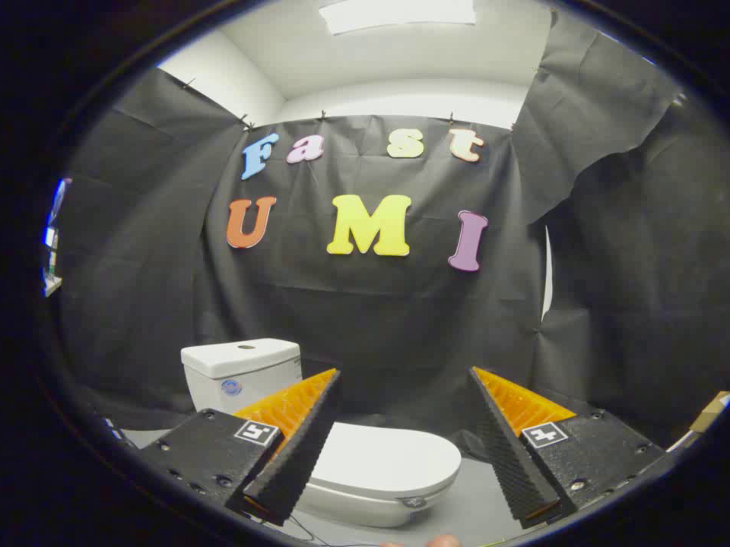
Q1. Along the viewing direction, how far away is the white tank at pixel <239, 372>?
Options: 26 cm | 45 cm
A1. 45 cm

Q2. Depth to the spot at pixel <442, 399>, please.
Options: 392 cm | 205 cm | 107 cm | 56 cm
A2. 107 cm

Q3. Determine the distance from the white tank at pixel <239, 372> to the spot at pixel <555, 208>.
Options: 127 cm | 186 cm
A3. 127 cm

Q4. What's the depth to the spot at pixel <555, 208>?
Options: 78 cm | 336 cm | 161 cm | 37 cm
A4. 78 cm

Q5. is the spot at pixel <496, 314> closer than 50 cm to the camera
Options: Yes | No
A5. No

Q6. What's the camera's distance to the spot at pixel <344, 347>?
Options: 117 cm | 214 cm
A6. 117 cm

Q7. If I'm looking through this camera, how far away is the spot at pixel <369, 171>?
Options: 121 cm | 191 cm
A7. 121 cm

